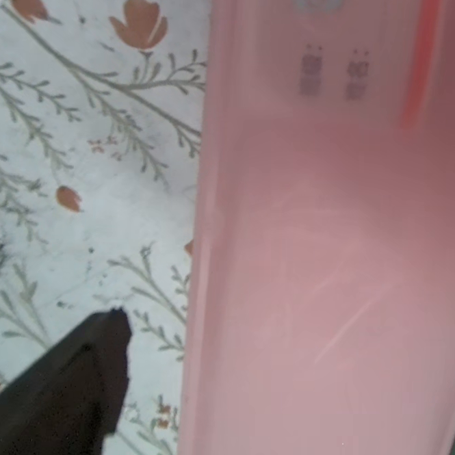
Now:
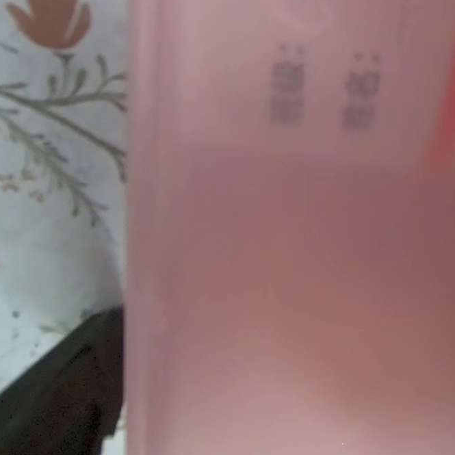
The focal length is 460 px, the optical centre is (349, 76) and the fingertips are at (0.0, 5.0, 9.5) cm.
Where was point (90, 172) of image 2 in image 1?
[157, 138]
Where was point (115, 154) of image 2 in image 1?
[176, 125]
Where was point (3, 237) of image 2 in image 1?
[88, 188]
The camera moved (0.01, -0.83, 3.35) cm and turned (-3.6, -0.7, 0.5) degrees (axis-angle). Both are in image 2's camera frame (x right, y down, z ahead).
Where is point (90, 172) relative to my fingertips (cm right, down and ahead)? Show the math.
Same point in image 1: (157, 138)
Lens distortion: small
Without the rotation = (157, 138) rotated by (3.6, 0.7, -0.5) degrees = (165, 110)
Shift in x = 165 - 90 = 75 px
Pixels from centre = 165 - 349 = -184 px
Depth = (focal length × move right - pixels from centre × move ahead) / shift = (460 × 0.01 - (-184) × 3.35) / 75 = (4.6 - (-616.4)) / 75 = 621 / 75 = 8.3 cm
Right of the camera = (x - centre x) × depth / focal length = (90 - 349) × 8.3 / 460 = -4.7 cm
Down from the camera = (y - centre y) × depth / focal length = (172 - 76) × 8.3 / 460 = 1.7 cm
From the fingertips = (right, down, depth) - fingertips = (-4.7, 1.7, 8.3) - (0.0, 5.0, 9.5) = (-4.7, -3.3, -1.2) cm
Between the fingers? no
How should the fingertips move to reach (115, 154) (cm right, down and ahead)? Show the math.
Same point in image 1: (176, 125)
Lens distortion: small
Without the rotation = (176, 125) rotated by (3.6, 0.7, -0.5) degrees = (183, 97)
Shift in x = 183 - 115 = 68 px
Pixels from centre = 183 - 349 = -166 px
Depth = (focal length × move right - pixels from centre × move ahead) / shift = (460 × 0.01 - (-166) × 3.35) / 68 = (4.6 - (-556.1)) / 68 = 560.7 / 68 = 8.2 cm
Right of the camera = (x - centre x) × depth / focal length = (115 - 349) × 8.2 / 460 = -4.2 cm
Down from the camera = (y - centre y) × depth / focal length = (154 - 76) × 8.2 / 460 = 1.4 cm
From the fingertips = (right, down, depth) - fingertips = (-4.2, 1.4, 8.2) - (0.0, 5.0, 9.5) = (-4.2, -3.6, -1.3) cm
Between the fingers? no
